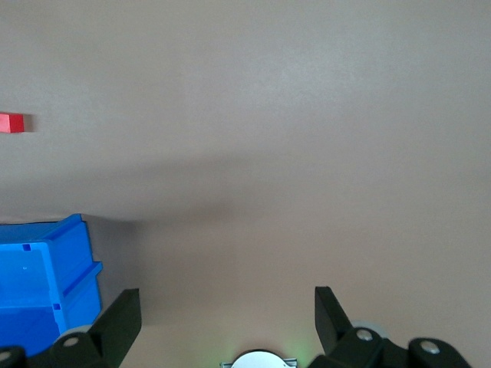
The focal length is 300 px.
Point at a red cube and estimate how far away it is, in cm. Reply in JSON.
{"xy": [11, 122], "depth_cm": 56.5}
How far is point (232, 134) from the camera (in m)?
0.589
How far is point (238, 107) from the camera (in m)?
0.576
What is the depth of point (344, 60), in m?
0.549
